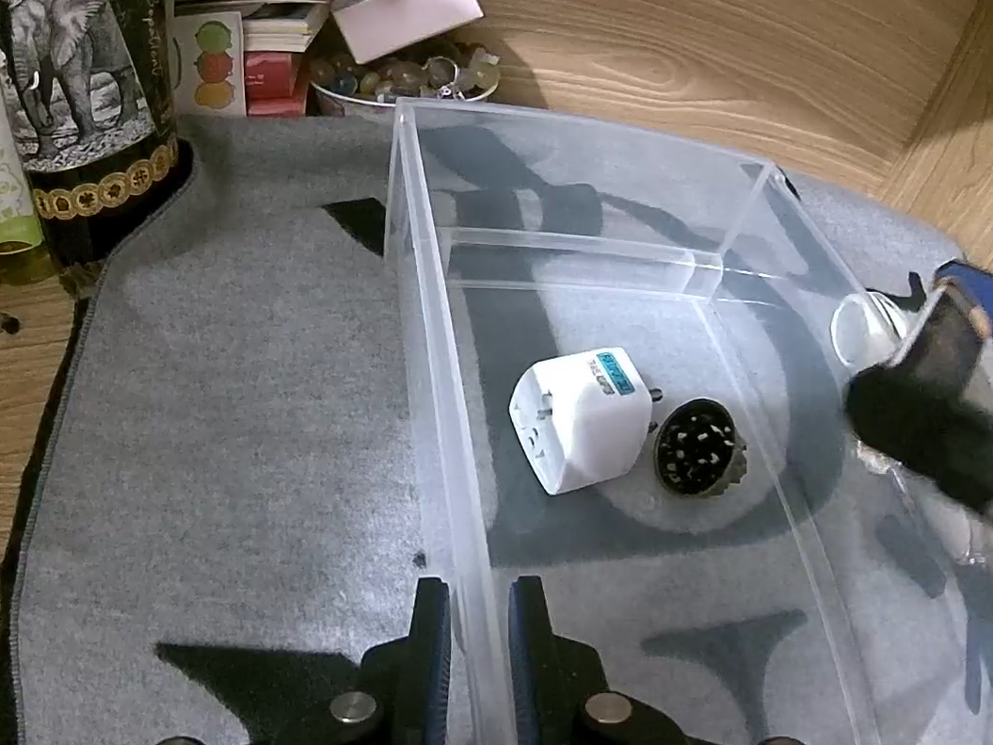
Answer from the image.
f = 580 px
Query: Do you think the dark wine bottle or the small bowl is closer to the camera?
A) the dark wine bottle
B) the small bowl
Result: A)
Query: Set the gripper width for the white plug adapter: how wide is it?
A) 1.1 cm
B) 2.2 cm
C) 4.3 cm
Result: C)
